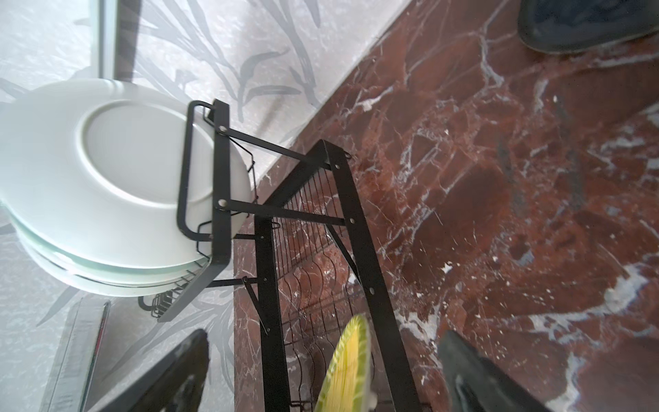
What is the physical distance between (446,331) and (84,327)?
788 millimetres

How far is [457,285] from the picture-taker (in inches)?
10.78

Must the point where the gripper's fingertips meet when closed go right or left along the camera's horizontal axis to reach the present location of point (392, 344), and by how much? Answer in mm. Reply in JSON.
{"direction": "right", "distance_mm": 84}

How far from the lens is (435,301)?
29.0cm

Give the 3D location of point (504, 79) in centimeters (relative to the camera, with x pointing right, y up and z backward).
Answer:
(21.1, 13.8, -26.8)

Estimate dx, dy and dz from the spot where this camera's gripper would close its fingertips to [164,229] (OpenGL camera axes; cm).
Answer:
(-13.5, 3.3, -10.3)

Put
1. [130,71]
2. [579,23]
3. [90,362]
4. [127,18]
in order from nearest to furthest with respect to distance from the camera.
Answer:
[579,23] < [127,18] < [130,71] < [90,362]

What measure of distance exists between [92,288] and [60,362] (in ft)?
1.86

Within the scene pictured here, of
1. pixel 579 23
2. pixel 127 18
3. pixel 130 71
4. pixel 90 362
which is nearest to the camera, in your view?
pixel 579 23

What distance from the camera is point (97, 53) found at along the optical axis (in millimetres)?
380

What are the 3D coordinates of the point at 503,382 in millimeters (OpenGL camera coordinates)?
(52, -46, -65)

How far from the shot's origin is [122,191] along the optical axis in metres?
0.18

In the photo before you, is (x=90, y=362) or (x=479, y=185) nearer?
(x=479, y=185)

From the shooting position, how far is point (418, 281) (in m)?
0.31

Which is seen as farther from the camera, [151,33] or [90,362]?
[90,362]

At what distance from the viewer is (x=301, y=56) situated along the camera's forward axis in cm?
48.0

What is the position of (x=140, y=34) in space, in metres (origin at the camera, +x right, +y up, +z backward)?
(-0.316, 0.280, -0.403)

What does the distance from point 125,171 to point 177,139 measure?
61 mm

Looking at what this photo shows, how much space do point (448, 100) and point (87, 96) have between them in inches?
15.69

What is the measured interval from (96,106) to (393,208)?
0.35 m

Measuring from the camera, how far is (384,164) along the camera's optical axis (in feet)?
1.25

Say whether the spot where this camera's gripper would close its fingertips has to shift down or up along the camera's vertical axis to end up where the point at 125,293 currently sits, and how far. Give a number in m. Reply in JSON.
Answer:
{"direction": "down", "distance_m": 0.031}

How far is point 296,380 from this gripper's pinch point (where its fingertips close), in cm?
47.1

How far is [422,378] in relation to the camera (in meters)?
0.29

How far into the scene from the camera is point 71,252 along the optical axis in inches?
6.50

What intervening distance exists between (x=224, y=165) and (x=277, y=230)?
0.38 m

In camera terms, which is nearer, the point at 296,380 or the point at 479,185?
the point at 479,185
